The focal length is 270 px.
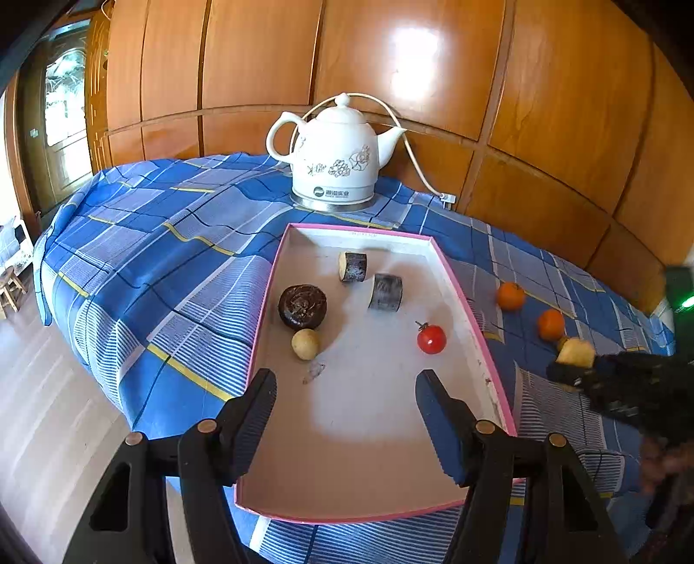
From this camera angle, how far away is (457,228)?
450 mm

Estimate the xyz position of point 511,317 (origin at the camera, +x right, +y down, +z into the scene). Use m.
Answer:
(0.217, 0.020, 0.296)

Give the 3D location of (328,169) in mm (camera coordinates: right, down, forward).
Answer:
(-25, -204, 374)

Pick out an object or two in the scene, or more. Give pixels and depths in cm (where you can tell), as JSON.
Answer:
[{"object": "blue checked tablecloth", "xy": [174, 243], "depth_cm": 30.9}, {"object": "red tomato", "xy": [432, 339], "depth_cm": 21.8}, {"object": "shallow pink-rimmed white tray", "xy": [486, 343]}]

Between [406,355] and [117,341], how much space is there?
10.64 inches

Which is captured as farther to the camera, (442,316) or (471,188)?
(471,188)

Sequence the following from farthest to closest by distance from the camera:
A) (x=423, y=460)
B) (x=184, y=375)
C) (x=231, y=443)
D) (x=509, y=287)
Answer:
(x=509, y=287)
(x=184, y=375)
(x=423, y=460)
(x=231, y=443)

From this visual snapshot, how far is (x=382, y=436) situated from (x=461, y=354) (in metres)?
0.113

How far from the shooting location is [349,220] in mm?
399

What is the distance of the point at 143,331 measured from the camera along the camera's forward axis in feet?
0.665

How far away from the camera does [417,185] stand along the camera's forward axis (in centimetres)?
54.4

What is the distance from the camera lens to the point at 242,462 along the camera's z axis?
68mm

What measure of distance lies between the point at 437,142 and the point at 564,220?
34.8 centimetres

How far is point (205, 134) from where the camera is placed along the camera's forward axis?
611 mm

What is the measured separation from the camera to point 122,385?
6.51 inches

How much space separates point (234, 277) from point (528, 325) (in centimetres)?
37.1

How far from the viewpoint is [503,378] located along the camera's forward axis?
0.667 ft
